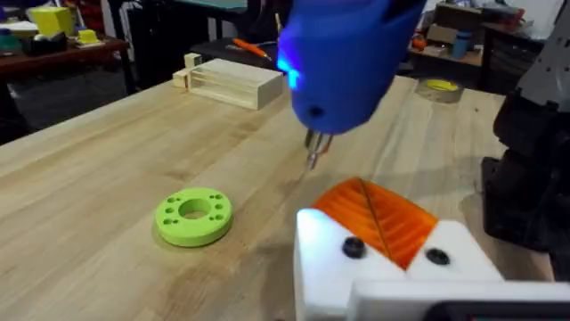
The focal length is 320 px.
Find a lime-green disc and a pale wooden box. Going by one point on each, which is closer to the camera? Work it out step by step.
Lime-green disc: at (191, 231), depth ≈ 35.7 cm
Pale wooden box: at (246, 86), depth ≈ 68.3 cm
Depths: 35.7 < 68.3
Closer: lime-green disc
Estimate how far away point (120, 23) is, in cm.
180.4
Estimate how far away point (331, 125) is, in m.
0.12
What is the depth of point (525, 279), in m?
0.35
